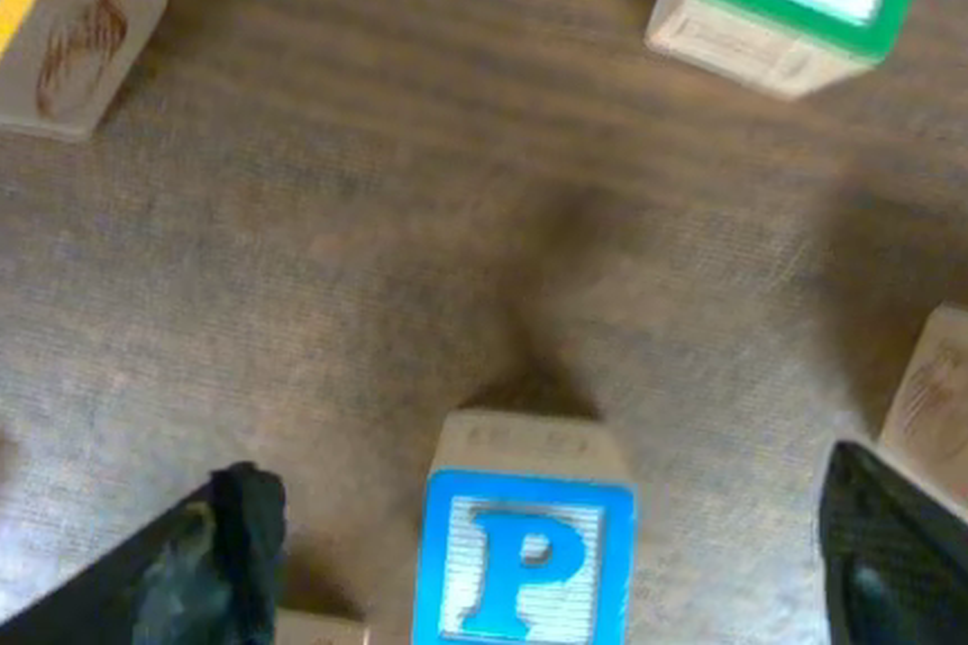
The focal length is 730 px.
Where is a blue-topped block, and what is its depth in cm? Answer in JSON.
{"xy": [528, 540], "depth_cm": 10.5}
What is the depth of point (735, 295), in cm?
13.5
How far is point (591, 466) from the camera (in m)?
0.112
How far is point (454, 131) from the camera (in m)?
0.133
